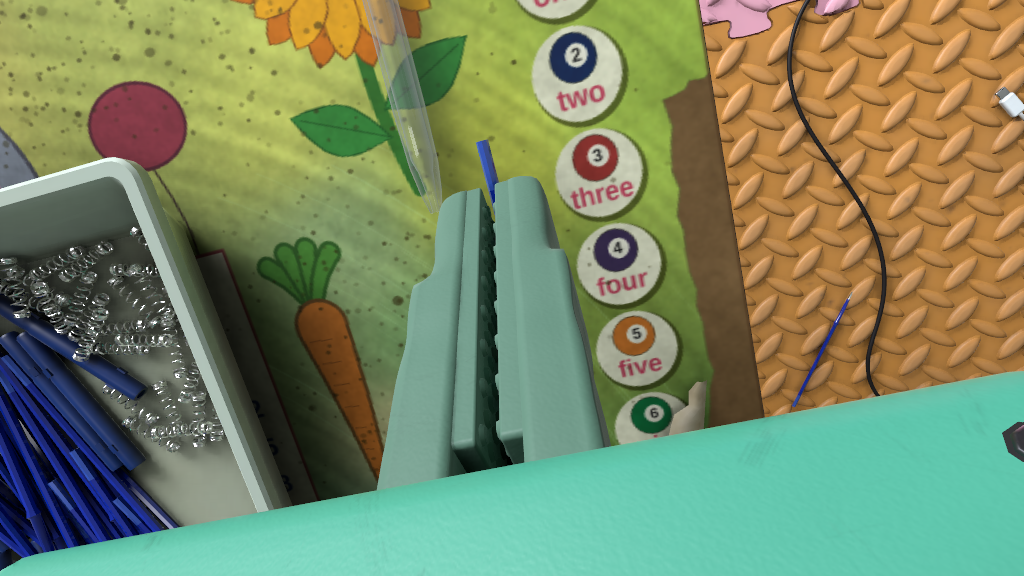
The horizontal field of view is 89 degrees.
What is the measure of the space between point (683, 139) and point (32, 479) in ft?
0.829

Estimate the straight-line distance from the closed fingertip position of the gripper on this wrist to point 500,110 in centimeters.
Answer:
2.5

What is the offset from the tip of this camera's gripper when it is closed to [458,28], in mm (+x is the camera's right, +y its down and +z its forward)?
(-12, -45, 4)

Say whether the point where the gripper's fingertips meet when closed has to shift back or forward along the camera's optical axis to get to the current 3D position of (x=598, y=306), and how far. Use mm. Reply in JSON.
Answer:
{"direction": "forward", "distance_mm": 21}

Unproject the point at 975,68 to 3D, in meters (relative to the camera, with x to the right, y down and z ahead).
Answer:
(0.359, -0.170, 0.407)

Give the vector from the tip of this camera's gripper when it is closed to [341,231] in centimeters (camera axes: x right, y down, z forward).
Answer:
(-5.0, 1.0, 2.2)

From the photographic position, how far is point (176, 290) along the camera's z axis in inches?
5.60

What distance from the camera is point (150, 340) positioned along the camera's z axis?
0.582 feet

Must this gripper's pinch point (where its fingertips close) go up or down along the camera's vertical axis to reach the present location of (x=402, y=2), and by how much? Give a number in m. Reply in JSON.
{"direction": "up", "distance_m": 0.052}

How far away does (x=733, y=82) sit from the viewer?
0.426m

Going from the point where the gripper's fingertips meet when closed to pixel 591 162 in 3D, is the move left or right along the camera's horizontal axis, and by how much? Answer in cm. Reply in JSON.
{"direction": "right", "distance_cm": 2.7}

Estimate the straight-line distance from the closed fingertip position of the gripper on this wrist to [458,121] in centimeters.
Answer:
2.7

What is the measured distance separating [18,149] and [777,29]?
1.542ft

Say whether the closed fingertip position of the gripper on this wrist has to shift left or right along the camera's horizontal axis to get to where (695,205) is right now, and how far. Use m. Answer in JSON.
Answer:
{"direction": "right", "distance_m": 0.057}

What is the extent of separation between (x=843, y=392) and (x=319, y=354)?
483 millimetres

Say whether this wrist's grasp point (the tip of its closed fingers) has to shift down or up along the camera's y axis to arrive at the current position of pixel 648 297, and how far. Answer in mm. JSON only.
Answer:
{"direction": "down", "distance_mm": 31}

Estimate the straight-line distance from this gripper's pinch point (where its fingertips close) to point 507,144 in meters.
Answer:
0.018

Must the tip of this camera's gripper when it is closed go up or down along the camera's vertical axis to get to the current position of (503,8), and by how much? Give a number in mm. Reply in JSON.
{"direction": "up", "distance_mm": 50}

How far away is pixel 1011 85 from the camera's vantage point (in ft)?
1.334

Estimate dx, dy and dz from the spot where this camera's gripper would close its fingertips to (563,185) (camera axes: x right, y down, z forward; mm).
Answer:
(19, -3, 12)
